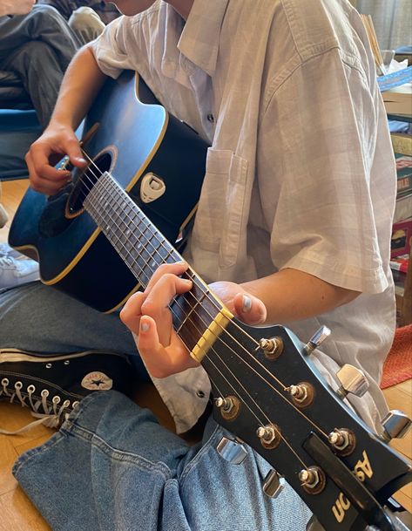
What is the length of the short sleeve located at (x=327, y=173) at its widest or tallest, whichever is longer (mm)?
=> 250 millimeters.
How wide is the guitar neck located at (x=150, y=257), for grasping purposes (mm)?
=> 54 millimeters.
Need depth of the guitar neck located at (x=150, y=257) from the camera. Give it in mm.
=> 1035 millimeters.
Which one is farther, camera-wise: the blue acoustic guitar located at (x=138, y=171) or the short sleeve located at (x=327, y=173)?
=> The blue acoustic guitar.
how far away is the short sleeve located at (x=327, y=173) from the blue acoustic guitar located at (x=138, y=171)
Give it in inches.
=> 12.5 inches.
